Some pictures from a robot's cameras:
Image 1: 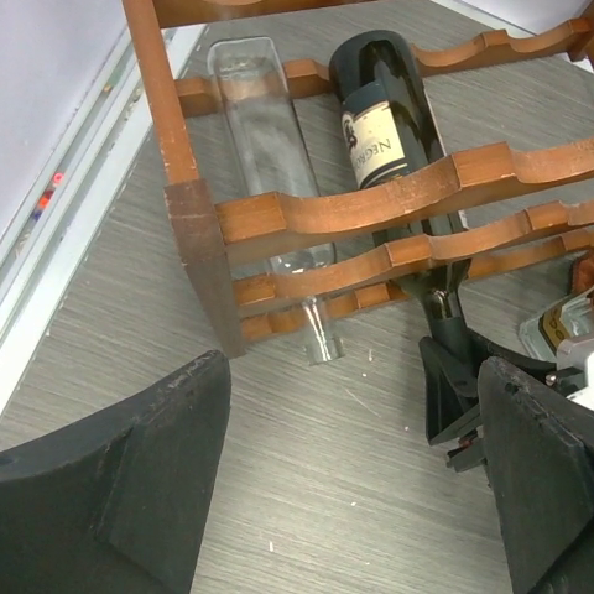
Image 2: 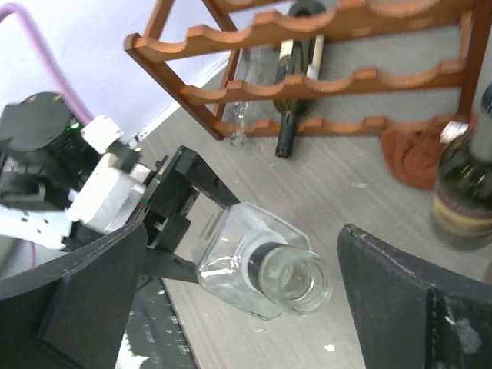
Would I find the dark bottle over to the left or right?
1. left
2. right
2.

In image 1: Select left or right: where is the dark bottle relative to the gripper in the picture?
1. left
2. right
2.

